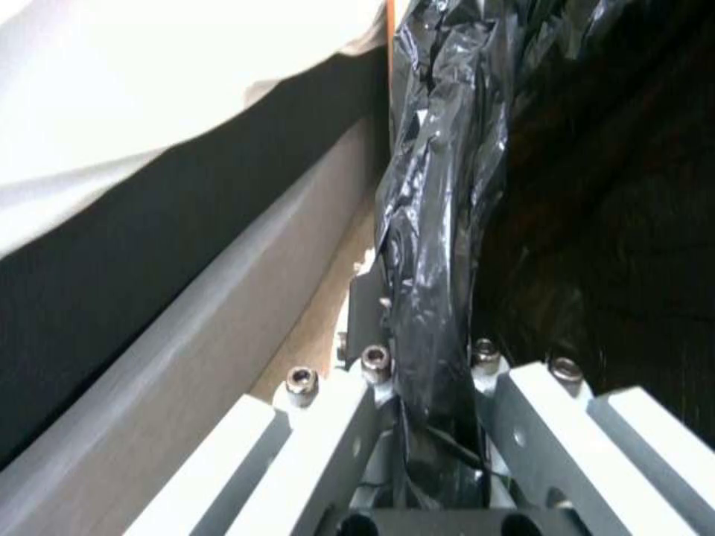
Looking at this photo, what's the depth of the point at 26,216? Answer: Roughly 268 mm from the viewpoint.
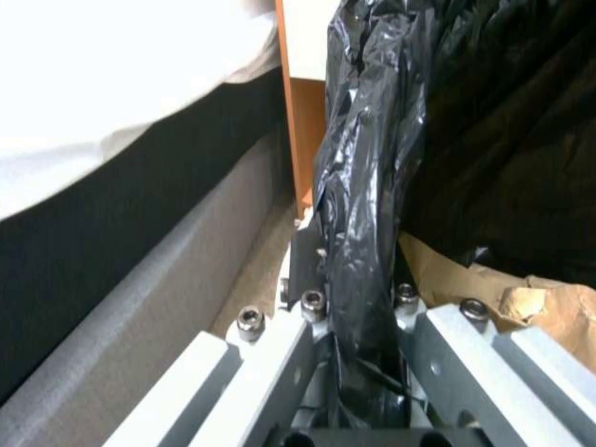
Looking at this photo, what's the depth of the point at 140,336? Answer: Roughly 404 mm from the viewpoint.
